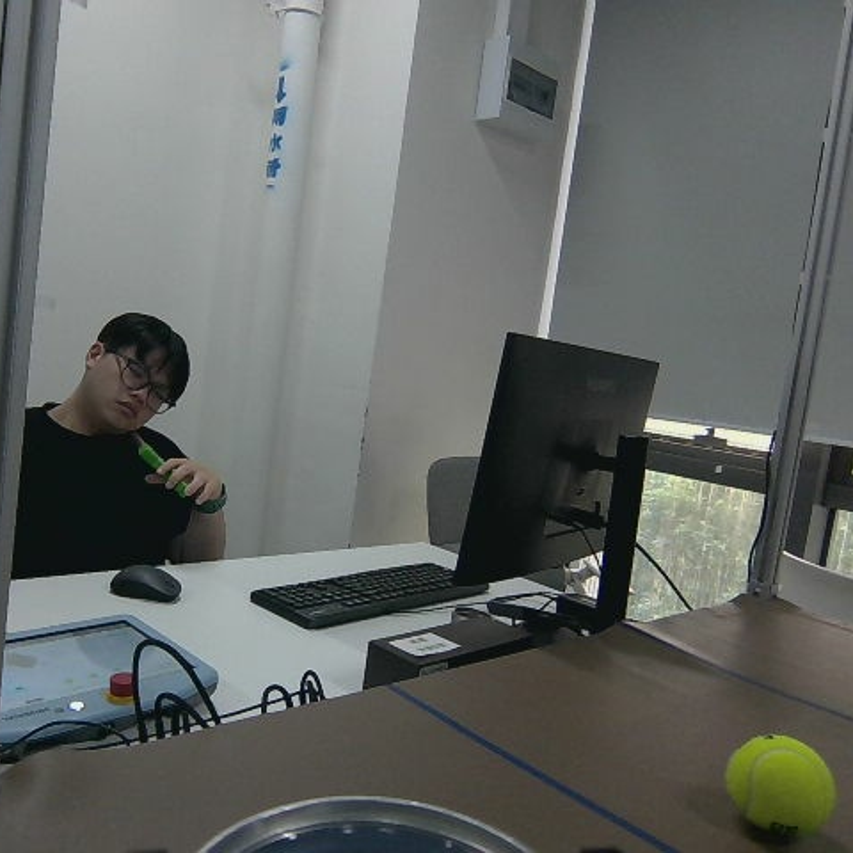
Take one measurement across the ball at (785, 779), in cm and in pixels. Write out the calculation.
Real size ≈ 6.6 cm
Endpoints: (747, 818), (814, 752)
Size in the image = √((814 − 747)² + (818 − 752)²) = 94 px
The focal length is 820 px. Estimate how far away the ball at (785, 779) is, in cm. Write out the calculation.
Distance = focal length × real size ÷ size in the image = 820 × 6.6 ÷ 94 = 57.6 cm
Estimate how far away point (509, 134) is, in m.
2.605
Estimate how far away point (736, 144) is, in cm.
249.5
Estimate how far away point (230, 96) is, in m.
2.661
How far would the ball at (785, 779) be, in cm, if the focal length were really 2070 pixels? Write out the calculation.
Distance = focal length × real size ÷ size in the image = 2070 × 6.6 ÷ 94 = 145.3 cm
